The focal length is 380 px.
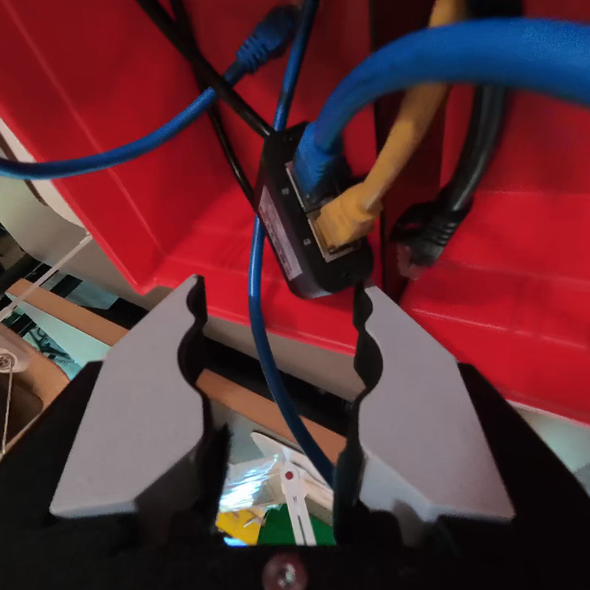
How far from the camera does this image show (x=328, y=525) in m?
0.701

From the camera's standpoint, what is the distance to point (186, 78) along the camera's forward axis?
207 millimetres

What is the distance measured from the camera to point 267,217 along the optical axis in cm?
13.8

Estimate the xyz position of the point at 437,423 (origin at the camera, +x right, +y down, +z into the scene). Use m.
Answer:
(0.028, 0.026, 0.075)

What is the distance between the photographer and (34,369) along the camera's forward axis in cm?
26.7

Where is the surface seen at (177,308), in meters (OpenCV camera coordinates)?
(-0.034, 0.005, 0.107)

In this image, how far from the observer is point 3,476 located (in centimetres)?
6.1

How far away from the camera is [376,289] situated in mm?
121

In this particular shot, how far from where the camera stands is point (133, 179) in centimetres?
19.4

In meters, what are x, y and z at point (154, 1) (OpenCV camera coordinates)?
(-0.047, -0.096, 0.129)

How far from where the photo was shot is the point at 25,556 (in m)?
0.051

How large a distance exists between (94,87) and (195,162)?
0.063 m

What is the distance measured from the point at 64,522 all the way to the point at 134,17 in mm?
207

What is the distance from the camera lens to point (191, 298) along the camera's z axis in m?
0.113
